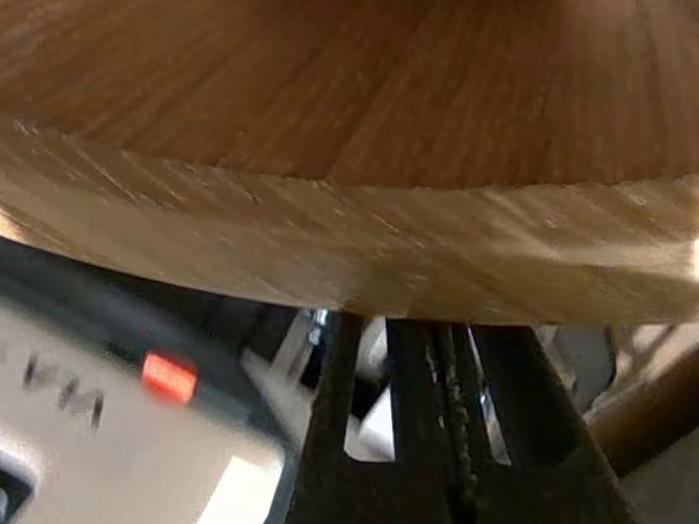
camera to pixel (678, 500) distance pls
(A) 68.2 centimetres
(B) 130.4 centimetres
A

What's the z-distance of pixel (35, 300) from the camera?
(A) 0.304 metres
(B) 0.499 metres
A

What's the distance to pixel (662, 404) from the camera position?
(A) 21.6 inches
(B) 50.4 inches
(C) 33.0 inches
C

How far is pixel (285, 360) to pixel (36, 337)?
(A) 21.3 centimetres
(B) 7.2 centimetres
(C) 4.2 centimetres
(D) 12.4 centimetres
D

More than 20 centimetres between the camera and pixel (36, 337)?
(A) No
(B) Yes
B

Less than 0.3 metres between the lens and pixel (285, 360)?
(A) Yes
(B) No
B

